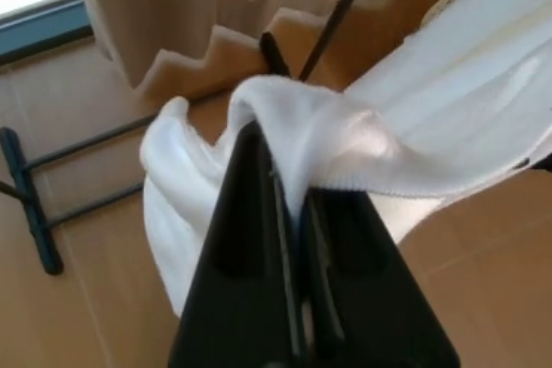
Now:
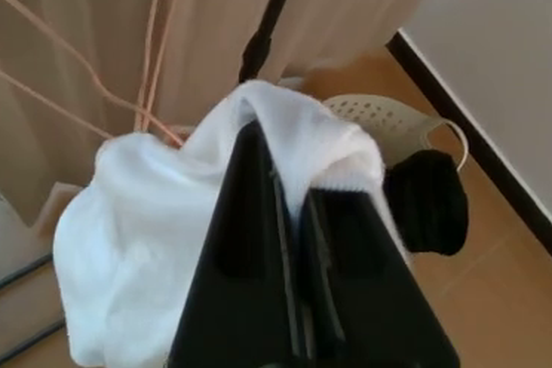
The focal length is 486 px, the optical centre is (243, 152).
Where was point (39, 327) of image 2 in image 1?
[132, 182]
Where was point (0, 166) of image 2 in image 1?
[115, 16]
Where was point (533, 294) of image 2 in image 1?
out of view
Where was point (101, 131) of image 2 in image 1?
out of view
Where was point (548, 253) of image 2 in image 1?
out of view
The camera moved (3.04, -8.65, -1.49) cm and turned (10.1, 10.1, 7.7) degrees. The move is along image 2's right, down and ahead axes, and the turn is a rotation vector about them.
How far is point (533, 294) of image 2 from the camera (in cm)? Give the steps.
Match in image 1: out of view, so can't triangulate
Depth by eye ≈ 152.8 cm
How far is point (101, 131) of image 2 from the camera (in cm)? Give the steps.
Match in image 1: out of view, so can't triangulate
Depth by eye ≈ 116.9 cm
